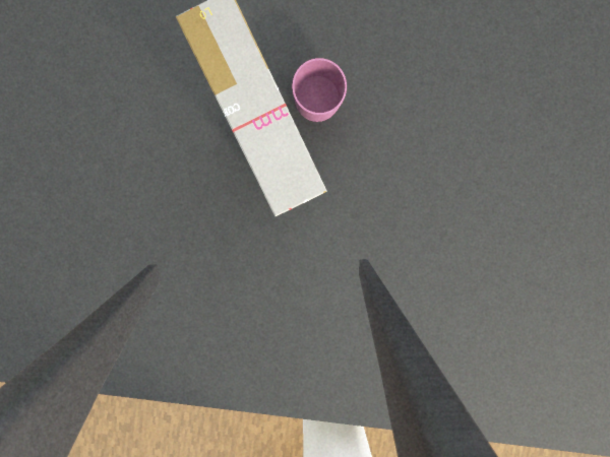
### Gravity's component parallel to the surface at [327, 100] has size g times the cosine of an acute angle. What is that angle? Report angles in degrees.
90°.

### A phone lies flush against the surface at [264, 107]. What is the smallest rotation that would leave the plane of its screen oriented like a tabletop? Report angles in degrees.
0°.

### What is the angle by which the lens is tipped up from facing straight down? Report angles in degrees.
6°.

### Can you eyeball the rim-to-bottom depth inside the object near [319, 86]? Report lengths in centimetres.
3.9 centimeters.

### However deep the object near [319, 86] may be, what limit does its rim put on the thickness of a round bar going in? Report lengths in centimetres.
4.6 centimeters.

